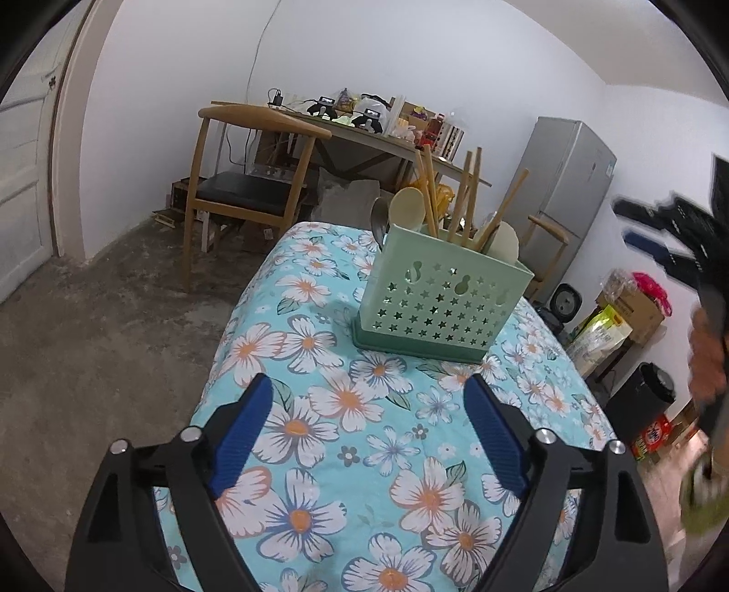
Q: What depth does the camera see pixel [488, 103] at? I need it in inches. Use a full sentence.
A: In camera coordinates, pixel [488, 103] has a depth of 68.5 in.
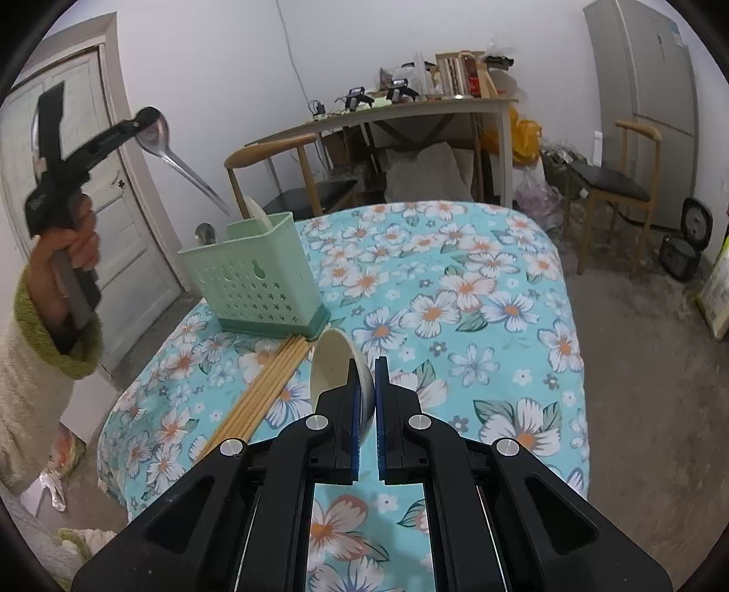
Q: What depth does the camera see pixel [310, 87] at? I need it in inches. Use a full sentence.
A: In camera coordinates, pixel [310, 87] has a depth of 76.1 in.
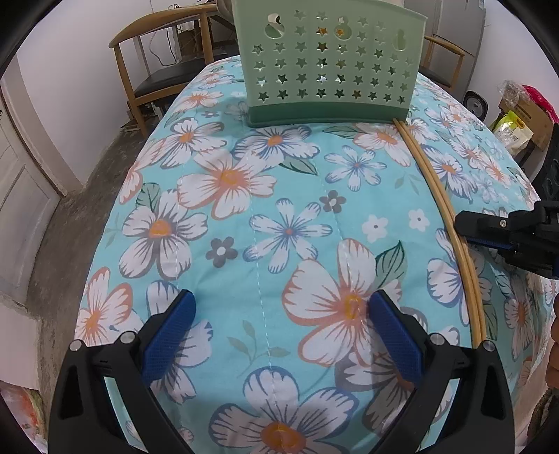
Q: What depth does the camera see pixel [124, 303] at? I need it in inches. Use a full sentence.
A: In camera coordinates, pixel [124, 303] has a depth of 3.8 in.
